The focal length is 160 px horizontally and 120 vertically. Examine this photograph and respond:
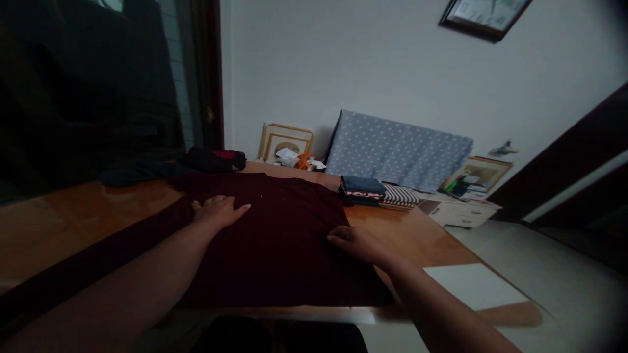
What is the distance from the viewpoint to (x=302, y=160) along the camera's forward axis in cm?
144.3

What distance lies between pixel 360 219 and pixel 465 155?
167.6cm

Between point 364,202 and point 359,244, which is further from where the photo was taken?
point 364,202

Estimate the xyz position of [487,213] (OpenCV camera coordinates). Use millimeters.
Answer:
(2157, 545, 1967)

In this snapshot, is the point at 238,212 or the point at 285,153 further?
the point at 285,153

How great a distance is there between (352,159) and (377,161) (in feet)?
0.84

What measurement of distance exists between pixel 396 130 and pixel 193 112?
1.63 m

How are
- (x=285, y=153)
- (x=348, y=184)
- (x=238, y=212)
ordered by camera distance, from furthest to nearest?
(x=285, y=153)
(x=348, y=184)
(x=238, y=212)

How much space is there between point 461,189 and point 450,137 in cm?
111.8

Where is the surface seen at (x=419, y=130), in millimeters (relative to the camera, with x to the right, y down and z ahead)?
(893, -581, 1341)

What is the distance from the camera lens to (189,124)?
4.052 ft

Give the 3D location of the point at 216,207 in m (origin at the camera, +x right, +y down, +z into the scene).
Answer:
(-0.245, 0.087, 0.387)

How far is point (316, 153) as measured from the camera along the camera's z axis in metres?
1.57

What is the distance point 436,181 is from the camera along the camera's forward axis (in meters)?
1.71

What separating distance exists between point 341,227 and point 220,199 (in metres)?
0.34

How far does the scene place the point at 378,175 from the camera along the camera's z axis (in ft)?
5.27

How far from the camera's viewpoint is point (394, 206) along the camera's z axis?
2.124 ft

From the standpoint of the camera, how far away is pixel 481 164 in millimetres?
1874

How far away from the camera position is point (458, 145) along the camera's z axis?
141.2 centimetres

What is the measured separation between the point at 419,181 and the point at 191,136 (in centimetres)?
222.8

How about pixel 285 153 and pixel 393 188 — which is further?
pixel 285 153

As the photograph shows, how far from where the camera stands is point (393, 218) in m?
0.61

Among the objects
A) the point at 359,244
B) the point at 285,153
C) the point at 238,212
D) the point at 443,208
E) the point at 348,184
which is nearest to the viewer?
the point at 359,244
